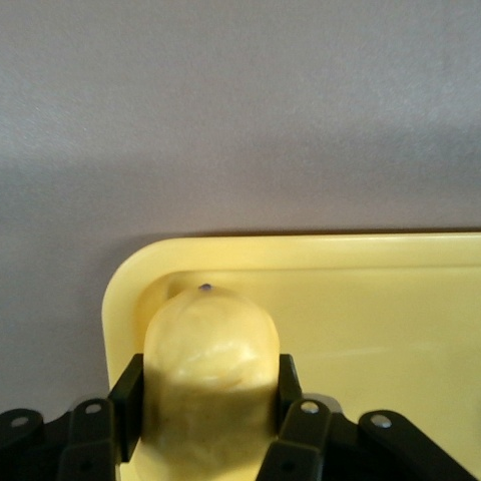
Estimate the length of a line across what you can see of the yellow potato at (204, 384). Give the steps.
Physical span ~ 4.5 cm
Endpoints: (144, 379), (276, 390)
Apparent span = sqrt((276 - 144)**2 + (390 - 379)**2) = 132 px
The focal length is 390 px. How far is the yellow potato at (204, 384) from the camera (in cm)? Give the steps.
Depth = focal length * physical span / apparent span = 390 * 4.5 / 132 = 13.3 cm
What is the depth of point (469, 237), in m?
0.165
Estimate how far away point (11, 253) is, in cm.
17.2
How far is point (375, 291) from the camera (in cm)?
17.8
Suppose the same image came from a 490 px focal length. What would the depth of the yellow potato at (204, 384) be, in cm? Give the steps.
Depth = focal length * physical span / apparent span = 490 * 4.5 / 132 = 16.7 cm
